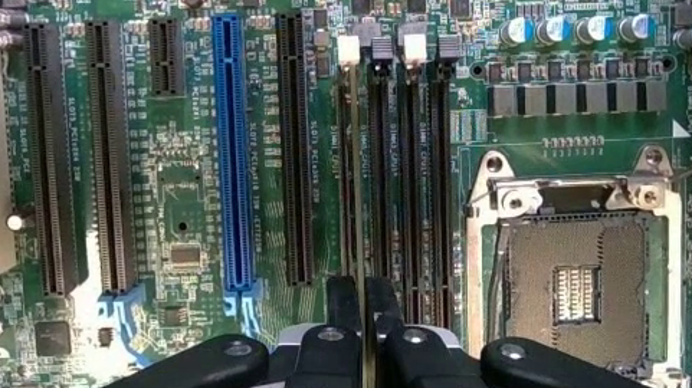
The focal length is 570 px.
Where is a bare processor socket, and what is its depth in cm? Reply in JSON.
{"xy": [571, 283], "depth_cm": 19.8}
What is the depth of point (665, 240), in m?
0.198
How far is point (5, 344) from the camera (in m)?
0.196
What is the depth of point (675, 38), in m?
0.194
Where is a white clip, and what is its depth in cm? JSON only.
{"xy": [350, 51], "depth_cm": 17.5}
